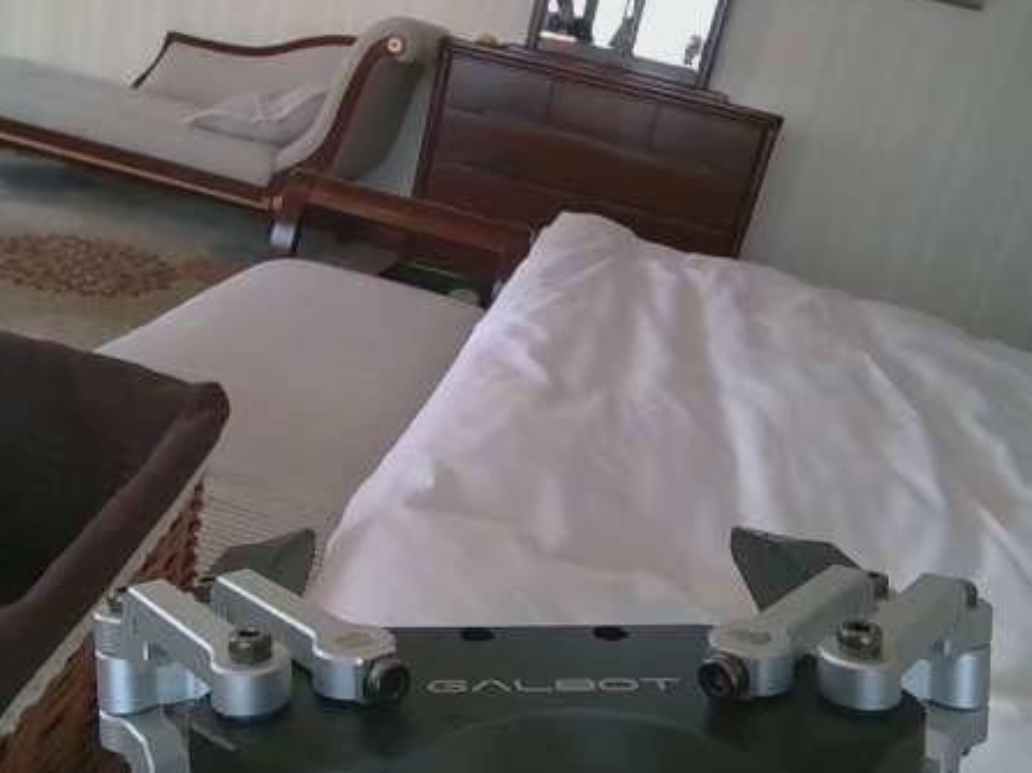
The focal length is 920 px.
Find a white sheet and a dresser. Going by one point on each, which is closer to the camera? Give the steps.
White sheet: pixel (649, 396), depth ≈ 86.0 cm
Dresser: pixel (535, 135), depth ≈ 308.4 cm
Depths: 86.0 < 308.4
Closer: white sheet
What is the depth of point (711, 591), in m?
0.575
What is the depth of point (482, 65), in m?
3.052
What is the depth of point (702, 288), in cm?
138.9
